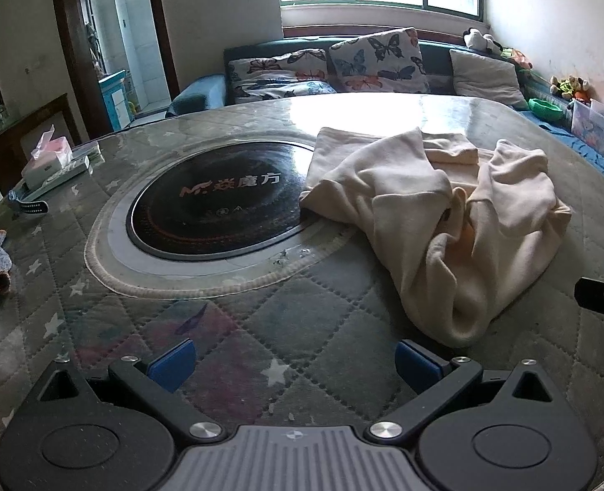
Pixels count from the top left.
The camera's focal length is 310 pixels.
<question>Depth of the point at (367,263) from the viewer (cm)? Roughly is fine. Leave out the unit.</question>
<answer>21</answer>
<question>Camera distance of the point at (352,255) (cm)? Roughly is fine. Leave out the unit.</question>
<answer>22</answer>
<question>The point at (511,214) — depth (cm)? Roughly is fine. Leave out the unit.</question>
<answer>21</answer>
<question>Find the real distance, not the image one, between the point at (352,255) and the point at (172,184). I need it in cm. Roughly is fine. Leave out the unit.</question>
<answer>24</answer>
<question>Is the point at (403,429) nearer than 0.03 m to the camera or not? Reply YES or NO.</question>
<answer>NO</answer>
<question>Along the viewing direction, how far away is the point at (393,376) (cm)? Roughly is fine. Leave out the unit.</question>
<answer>15</answer>
